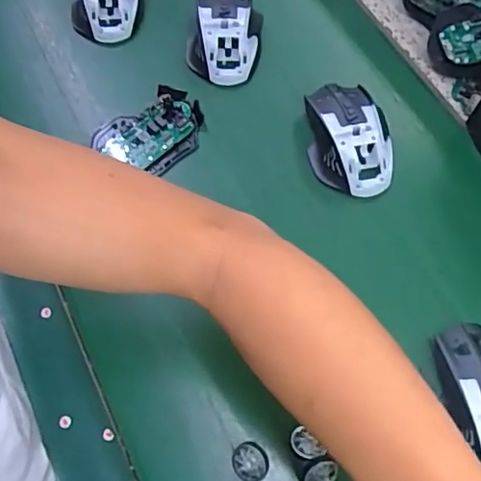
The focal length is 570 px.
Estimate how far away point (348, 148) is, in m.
0.50
